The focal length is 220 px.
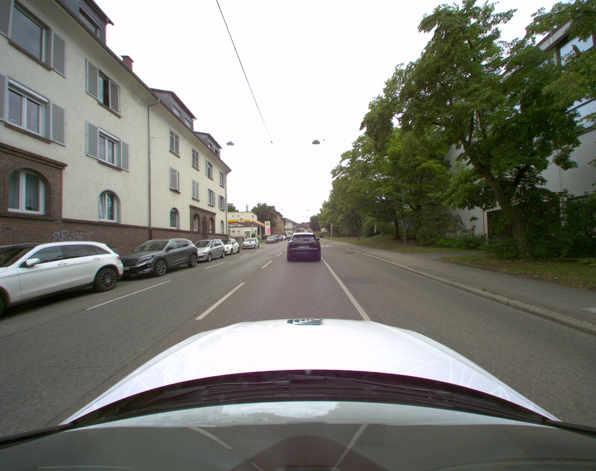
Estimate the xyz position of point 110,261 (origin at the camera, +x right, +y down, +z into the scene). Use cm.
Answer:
(-638, 88, 740)

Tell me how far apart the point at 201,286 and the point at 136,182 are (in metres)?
11.3

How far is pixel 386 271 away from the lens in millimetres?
8942

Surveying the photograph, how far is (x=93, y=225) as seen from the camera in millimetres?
11105

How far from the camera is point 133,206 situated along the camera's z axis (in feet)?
45.4

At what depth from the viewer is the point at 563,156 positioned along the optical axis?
34.8ft

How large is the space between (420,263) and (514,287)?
4.49 meters

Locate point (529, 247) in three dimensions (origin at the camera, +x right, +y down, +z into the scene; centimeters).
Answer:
(815, 46, 799)

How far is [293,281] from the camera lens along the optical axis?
24.4ft

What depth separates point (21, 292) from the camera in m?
5.02

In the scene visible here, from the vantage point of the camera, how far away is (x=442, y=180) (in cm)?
1807

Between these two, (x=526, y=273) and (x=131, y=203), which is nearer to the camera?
(x=526, y=273)

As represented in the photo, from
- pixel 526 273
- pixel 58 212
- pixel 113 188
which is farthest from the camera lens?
pixel 113 188

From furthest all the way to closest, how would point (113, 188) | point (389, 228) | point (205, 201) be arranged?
point (389, 228), point (205, 201), point (113, 188)

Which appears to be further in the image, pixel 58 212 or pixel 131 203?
pixel 131 203

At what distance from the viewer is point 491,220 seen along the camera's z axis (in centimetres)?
1007

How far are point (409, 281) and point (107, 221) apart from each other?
15.2 m

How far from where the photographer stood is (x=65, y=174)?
995cm

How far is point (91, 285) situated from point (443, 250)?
17.8m

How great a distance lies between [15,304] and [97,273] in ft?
6.64

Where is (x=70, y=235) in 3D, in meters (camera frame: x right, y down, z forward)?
(-10.39, 0.04, 10.00)

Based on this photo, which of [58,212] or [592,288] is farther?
[58,212]

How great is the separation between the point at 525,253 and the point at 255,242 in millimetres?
26308
